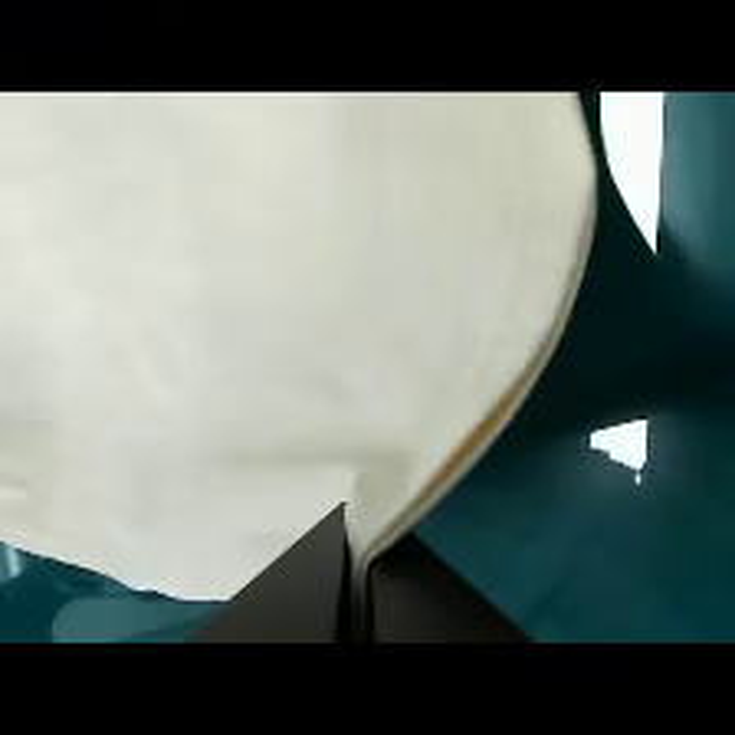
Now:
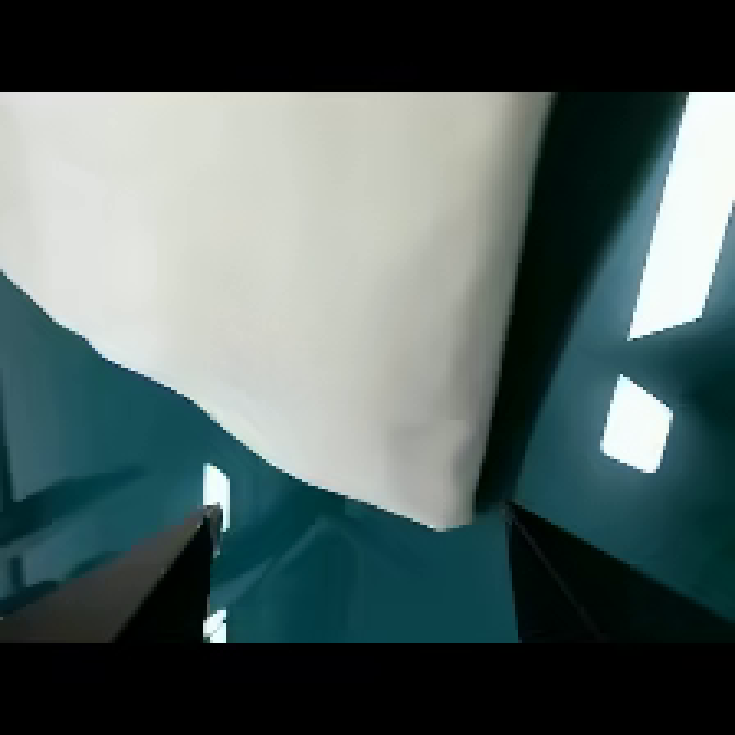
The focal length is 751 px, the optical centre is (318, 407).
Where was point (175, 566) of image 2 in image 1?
on the gripper
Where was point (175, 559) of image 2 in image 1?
on the gripper
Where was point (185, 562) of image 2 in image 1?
on the gripper
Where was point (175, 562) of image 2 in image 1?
on the gripper
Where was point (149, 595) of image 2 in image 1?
on the gripper
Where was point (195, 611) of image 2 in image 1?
on the gripper
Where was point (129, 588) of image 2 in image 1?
on the gripper
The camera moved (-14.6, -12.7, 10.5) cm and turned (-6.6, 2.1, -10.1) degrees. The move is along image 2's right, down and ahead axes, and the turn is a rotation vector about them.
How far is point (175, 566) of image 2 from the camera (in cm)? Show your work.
In image 1: it moves with the camera, so can't triangulate
Depth ≈ 13.8 cm
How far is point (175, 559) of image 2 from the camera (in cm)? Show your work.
In image 1: it moves with the camera, so can't triangulate
Depth ≈ 13.8 cm
